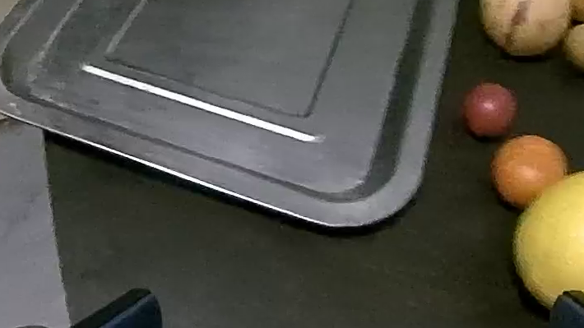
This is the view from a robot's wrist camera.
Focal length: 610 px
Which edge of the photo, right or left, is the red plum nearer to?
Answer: right
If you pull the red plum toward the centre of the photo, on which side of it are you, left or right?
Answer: left
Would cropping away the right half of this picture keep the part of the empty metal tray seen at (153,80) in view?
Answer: yes
